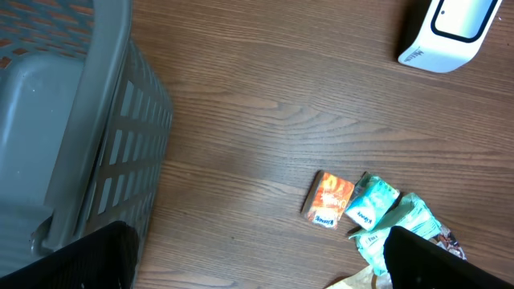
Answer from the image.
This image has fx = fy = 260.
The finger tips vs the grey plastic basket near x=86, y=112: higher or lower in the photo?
Lower.
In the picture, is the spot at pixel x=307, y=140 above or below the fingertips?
Above.
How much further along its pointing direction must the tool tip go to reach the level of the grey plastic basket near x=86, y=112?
3.9 centimeters.
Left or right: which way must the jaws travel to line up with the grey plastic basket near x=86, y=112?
Left.
